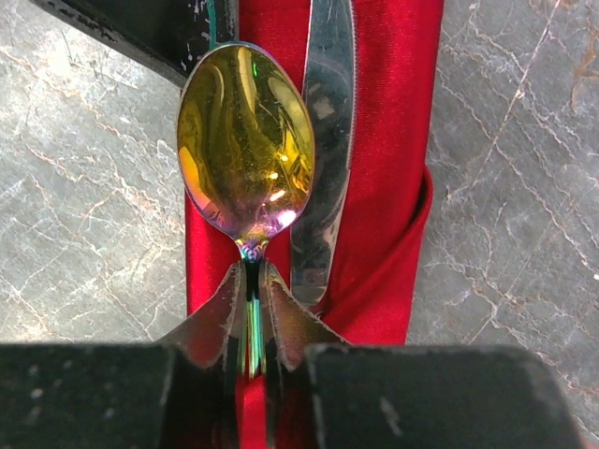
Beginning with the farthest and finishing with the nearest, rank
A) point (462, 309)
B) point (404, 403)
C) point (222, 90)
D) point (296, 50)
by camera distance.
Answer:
point (462, 309), point (296, 50), point (222, 90), point (404, 403)

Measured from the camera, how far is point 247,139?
0.377 feet

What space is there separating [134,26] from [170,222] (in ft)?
0.260

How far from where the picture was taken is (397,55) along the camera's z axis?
0.449 ft

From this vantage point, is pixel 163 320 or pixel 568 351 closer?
pixel 163 320

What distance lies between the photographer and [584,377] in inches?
8.01

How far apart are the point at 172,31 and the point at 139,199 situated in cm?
7.0

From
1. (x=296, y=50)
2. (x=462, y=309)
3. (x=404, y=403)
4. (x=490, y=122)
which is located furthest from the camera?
(x=462, y=309)

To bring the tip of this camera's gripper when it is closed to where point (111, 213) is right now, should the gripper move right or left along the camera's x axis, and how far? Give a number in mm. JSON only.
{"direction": "left", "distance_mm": 57}

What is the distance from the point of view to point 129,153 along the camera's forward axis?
14.7cm

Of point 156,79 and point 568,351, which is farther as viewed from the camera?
point 568,351

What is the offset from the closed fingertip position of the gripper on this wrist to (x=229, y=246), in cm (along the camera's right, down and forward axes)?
(-1.0, -0.9, 0.8)

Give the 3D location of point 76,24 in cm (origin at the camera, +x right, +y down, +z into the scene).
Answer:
(-4.9, -4.4, 8.3)

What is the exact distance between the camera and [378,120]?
0.143 m

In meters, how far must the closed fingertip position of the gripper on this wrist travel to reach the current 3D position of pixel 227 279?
0.026

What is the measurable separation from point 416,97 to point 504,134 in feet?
0.145

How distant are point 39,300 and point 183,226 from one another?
0.071 m

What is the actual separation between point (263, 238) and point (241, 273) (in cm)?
1.4

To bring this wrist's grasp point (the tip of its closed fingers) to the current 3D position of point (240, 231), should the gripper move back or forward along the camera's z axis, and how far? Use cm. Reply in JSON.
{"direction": "back", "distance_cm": 2.6}

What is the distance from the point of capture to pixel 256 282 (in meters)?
0.124

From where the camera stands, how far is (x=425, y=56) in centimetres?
13.9

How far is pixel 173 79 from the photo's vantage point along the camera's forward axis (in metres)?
0.115

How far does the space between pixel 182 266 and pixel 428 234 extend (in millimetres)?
101

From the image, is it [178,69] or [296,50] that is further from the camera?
[296,50]

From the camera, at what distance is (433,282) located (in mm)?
179

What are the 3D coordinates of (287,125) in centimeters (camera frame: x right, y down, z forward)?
(-0.4, -2.8, 11.7)

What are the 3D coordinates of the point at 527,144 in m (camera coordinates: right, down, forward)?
(0.087, -0.031, 0.165)
